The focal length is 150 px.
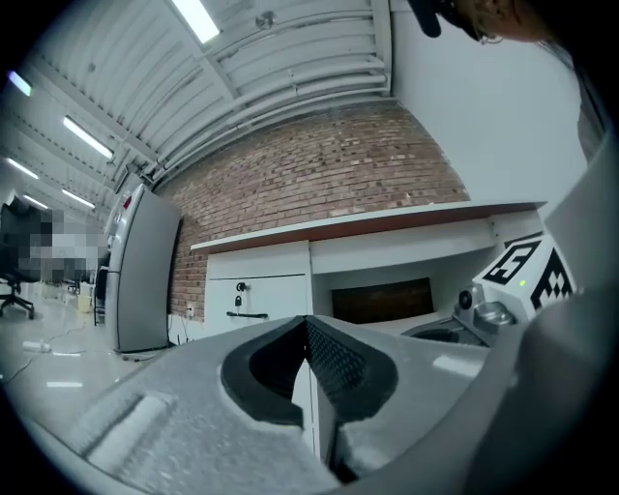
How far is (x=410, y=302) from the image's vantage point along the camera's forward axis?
2.194ft

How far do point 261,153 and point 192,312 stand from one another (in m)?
1.674

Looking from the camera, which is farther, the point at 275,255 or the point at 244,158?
the point at 244,158

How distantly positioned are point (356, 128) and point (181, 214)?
6.827 feet

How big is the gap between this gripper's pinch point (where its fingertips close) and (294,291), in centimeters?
20.9

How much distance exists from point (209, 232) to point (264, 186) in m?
0.671

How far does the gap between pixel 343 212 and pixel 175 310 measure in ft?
5.864

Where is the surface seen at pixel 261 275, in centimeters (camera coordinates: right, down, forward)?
(-10.8, 7.3, 34.3)

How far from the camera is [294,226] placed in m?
0.287

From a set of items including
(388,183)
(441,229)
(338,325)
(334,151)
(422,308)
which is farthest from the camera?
(334,151)

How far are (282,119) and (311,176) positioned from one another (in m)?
1.153

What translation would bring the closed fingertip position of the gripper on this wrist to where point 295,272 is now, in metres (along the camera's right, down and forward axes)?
(-0.032, 0.008, 0.214)

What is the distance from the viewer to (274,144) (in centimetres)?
133.6

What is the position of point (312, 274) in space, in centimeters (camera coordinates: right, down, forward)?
(1.6, 6.6, 32.6)

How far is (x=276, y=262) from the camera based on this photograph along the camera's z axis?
1.126 feet

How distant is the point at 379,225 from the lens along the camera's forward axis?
280mm

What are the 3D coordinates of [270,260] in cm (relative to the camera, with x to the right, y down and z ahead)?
(-8.7, 3.8, 34.9)

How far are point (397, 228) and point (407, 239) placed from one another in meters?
0.033

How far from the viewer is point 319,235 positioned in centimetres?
31.8

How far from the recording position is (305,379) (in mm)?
248

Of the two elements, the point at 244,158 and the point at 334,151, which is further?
the point at 244,158

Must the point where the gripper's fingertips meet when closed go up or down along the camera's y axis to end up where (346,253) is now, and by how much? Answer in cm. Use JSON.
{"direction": "up", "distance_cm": 3.3}

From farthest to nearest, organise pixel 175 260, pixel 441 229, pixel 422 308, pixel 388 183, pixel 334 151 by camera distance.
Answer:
pixel 175 260, pixel 334 151, pixel 388 183, pixel 422 308, pixel 441 229

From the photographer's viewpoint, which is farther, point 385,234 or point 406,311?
point 406,311

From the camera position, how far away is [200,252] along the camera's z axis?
0.395 meters

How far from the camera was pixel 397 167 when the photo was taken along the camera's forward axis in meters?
0.910

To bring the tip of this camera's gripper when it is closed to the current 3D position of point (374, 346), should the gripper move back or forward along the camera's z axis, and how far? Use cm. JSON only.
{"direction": "back", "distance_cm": 5.3}
